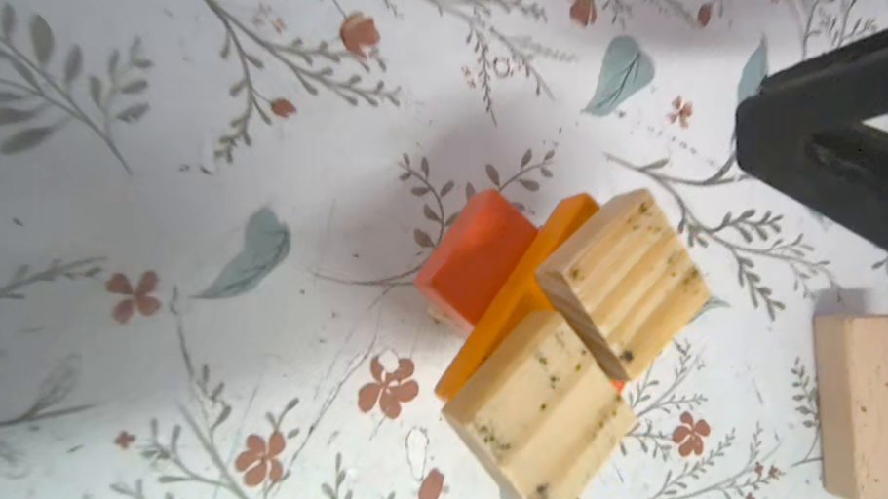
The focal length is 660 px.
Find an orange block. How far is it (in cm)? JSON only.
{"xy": [476, 256], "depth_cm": 16.5}
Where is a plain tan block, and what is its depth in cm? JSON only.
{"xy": [866, 423], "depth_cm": 23.0}
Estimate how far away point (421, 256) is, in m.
0.191
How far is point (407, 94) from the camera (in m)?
0.196
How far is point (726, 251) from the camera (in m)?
0.235
